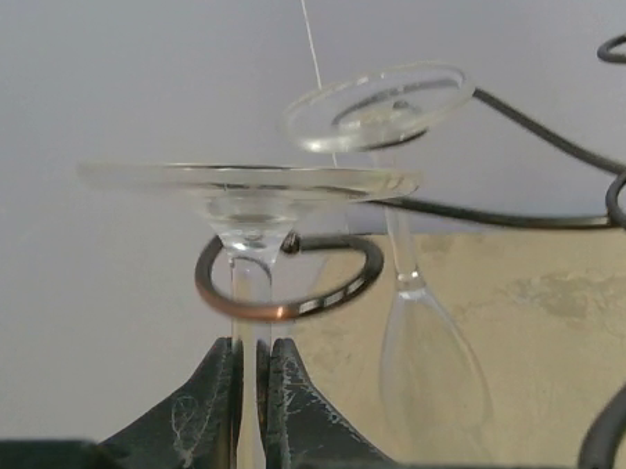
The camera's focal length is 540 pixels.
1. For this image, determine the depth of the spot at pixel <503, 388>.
about 50.9 cm
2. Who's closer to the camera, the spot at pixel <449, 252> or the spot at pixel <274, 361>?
the spot at pixel <274, 361>
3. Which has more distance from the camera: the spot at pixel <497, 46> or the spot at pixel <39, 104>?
the spot at pixel <497, 46>
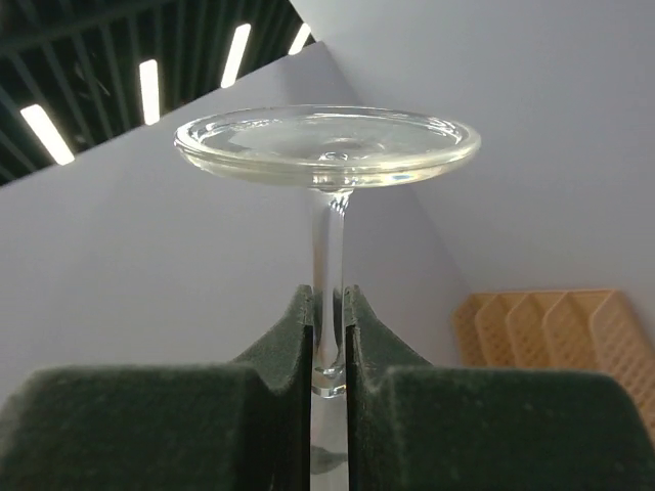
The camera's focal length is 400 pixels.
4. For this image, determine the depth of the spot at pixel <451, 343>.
about 88.7 cm
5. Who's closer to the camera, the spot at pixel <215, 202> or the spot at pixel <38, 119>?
the spot at pixel <215, 202>
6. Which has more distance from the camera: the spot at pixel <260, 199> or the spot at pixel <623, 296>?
the spot at pixel <260, 199>
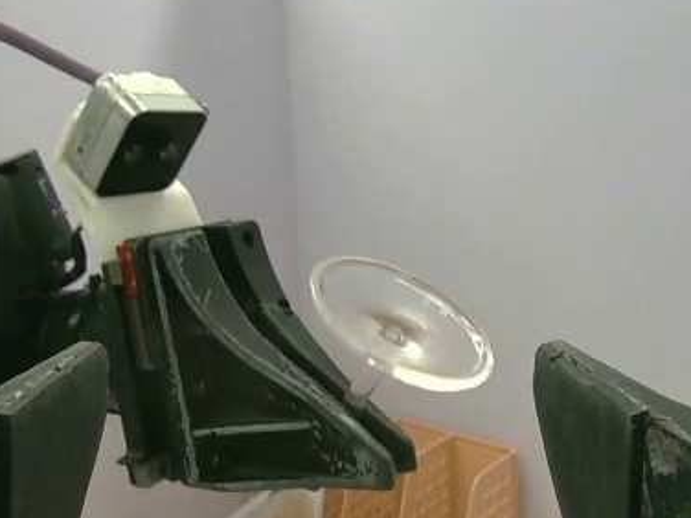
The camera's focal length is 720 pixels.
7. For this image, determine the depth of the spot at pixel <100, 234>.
about 27.4 cm
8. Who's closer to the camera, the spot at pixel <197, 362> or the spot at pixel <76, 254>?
the spot at pixel <197, 362>
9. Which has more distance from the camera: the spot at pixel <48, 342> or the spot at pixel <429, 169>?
the spot at pixel <429, 169>
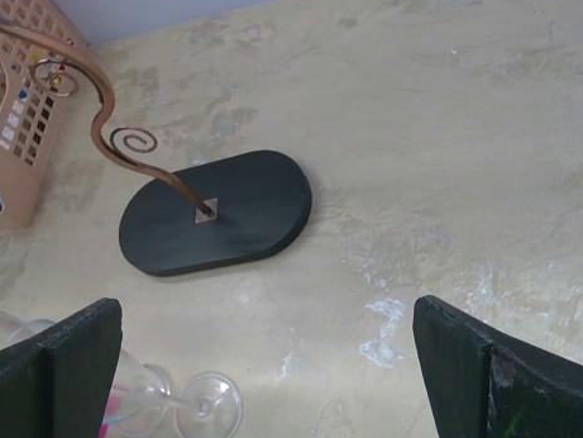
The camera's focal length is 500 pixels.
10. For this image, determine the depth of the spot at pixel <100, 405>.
about 12.6 cm
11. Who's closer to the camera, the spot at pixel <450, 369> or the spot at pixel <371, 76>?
the spot at pixel <450, 369>
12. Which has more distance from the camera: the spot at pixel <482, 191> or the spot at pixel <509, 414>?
the spot at pixel <482, 191>
